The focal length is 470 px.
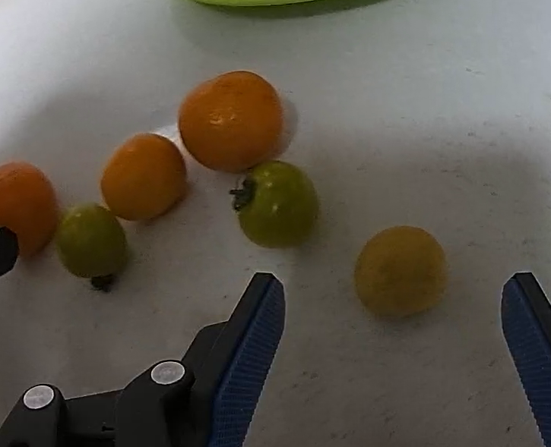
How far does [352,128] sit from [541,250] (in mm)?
89

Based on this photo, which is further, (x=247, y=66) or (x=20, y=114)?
(x=20, y=114)

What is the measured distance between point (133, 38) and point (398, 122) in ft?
0.575

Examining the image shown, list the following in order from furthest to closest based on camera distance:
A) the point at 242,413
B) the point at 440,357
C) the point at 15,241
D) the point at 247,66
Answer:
the point at 247,66 → the point at 15,241 → the point at 440,357 → the point at 242,413

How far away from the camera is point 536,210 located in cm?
14.6

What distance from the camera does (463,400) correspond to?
12.4cm

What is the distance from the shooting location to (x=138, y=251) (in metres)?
0.180

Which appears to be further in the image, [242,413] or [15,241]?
[15,241]

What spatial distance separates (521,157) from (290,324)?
0.347ft

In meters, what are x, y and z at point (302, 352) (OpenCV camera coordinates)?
(0.007, 0.041, 0.146)

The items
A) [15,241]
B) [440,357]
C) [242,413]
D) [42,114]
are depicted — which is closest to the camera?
[242,413]

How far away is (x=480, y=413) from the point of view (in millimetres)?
121

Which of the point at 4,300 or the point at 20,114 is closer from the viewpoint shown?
the point at 4,300

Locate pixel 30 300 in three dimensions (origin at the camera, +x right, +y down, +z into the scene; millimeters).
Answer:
(-108, 36, 182)

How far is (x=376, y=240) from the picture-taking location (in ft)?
0.443

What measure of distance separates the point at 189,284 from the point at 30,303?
79 millimetres

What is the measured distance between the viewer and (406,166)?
0.170 meters

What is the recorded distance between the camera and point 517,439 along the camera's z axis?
0.113m

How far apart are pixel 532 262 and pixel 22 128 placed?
0.268 metres

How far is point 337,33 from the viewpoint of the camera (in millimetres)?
219

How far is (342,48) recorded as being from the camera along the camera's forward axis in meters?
0.212

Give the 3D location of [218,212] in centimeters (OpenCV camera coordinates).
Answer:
(-2.2, -0.4, 18.0)

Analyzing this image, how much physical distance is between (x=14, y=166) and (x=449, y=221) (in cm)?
17.9
